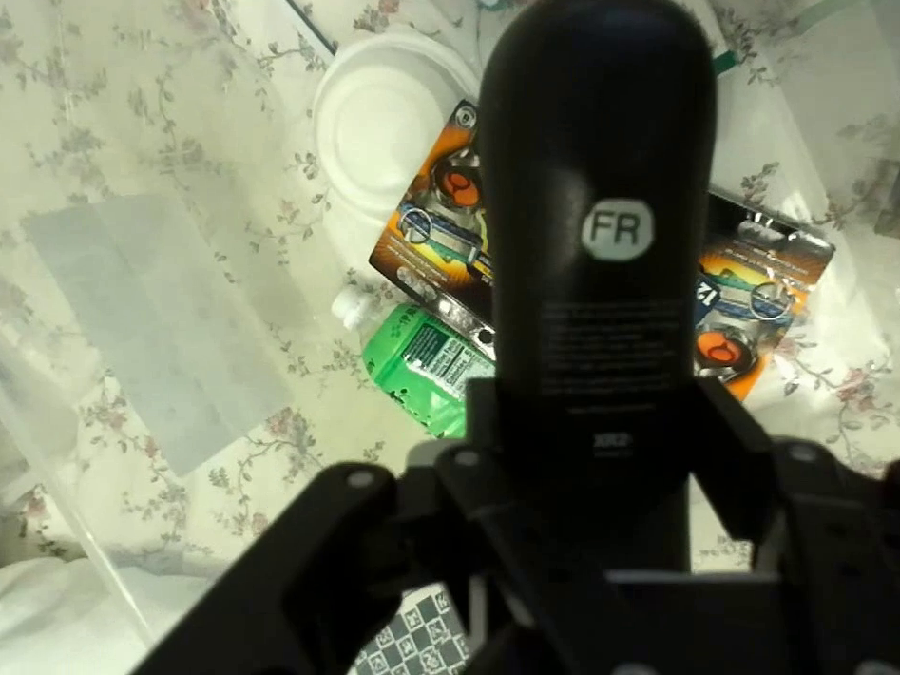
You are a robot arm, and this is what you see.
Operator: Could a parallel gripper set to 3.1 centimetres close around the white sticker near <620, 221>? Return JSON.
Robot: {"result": true}
